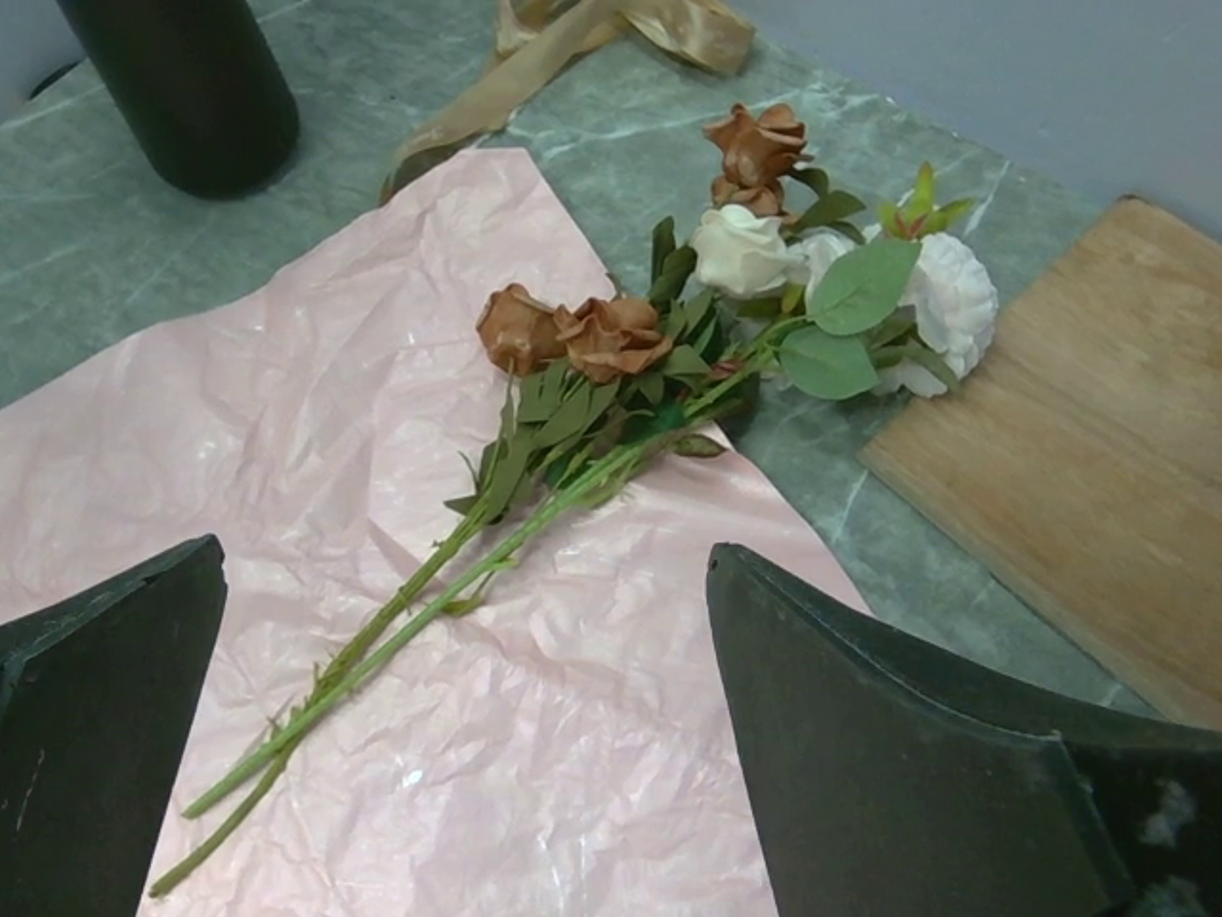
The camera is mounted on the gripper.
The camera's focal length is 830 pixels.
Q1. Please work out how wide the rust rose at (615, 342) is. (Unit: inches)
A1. 1.6 in

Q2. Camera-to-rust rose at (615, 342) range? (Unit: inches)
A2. 14.4 in

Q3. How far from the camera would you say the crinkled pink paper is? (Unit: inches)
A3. 14.5 in

